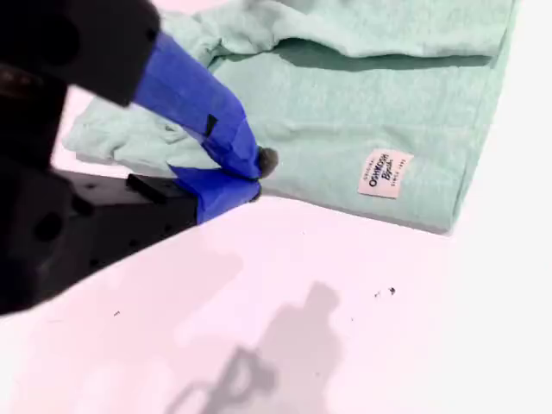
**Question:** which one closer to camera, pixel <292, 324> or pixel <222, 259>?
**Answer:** pixel <292, 324>

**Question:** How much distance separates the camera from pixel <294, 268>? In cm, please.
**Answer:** 18.5 cm

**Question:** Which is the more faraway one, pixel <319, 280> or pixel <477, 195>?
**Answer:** pixel <319, 280>

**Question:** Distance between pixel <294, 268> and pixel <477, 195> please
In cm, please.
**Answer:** 9.0 cm

